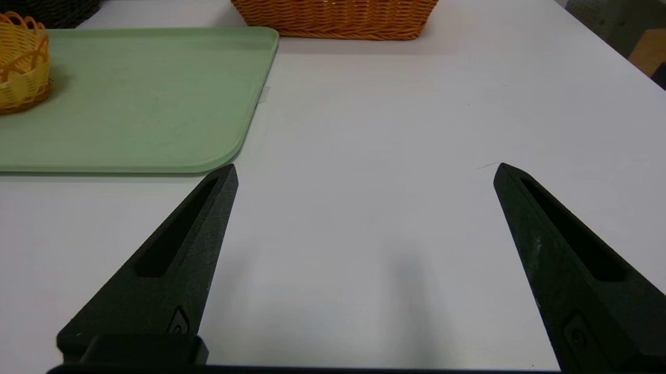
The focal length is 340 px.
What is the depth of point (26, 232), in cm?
23.0
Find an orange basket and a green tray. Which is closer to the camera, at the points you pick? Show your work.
Orange basket: at (375, 19), depth: about 40.2 cm
Green tray: at (146, 112), depth: about 32.5 cm
Compare the depths: 32.5 < 40.2
Answer: green tray
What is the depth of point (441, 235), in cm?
22.0
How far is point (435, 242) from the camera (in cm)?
21.6
